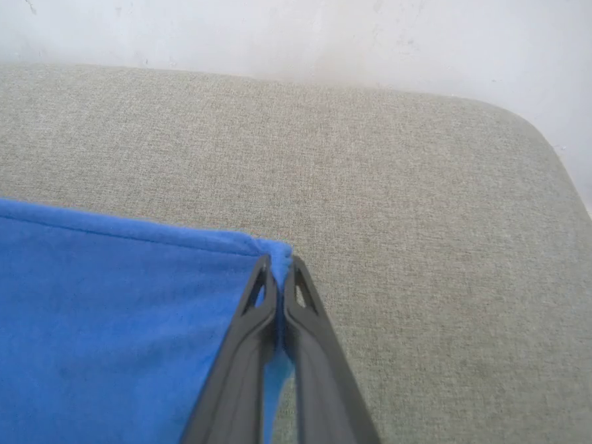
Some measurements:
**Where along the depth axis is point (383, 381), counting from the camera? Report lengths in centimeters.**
Roughly 16.8cm.

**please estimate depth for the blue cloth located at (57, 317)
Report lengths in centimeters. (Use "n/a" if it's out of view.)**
Somewhere near 15.2cm.

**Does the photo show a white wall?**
Yes

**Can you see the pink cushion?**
No

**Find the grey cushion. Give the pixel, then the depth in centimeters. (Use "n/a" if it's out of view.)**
(389, 184), 23.9cm

